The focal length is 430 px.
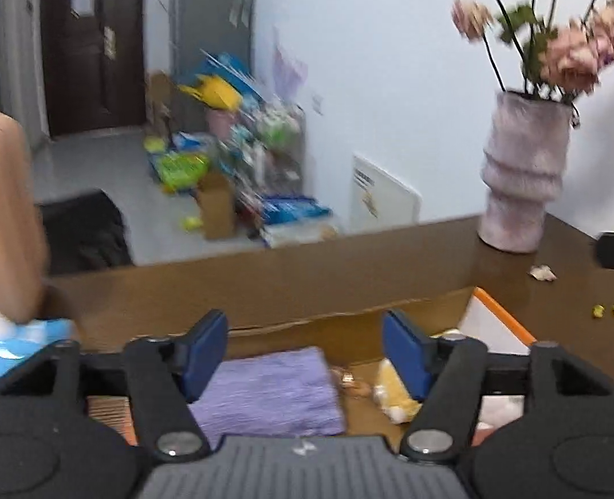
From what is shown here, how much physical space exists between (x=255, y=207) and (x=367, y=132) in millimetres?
795

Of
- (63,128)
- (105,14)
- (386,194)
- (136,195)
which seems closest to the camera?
(386,194)

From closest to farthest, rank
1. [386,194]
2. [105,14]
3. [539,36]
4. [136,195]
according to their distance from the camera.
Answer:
[539,36], [386,194], [136,195], [105,14]

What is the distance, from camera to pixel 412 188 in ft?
4.065

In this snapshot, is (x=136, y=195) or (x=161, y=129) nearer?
(x=136, y=195)

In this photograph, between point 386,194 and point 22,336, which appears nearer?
point 22,336

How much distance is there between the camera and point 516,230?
58.6cm

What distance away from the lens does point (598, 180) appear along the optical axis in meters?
0.631

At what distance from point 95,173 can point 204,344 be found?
132.23 inches

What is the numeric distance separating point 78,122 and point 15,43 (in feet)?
4.058

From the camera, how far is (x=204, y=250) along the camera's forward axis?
2041 mm

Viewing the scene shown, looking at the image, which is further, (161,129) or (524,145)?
(161,129)

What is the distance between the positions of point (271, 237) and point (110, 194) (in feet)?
5.123

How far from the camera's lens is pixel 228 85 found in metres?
2.373

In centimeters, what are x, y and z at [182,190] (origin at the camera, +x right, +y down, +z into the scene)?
(-78.6, -36.6, 261.3)

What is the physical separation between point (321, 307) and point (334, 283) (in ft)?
0.175

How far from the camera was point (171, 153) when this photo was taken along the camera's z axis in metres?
2.616

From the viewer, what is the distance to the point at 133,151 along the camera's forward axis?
3458 millimetres

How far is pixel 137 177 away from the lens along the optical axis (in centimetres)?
289.0

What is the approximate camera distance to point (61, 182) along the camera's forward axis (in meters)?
2.818

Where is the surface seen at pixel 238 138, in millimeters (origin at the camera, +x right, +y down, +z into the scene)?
(-371, -593, 2236)

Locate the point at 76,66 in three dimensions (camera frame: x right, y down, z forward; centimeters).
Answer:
(-235.4, -180.5, 359.3)

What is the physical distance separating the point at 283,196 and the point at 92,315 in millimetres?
1648
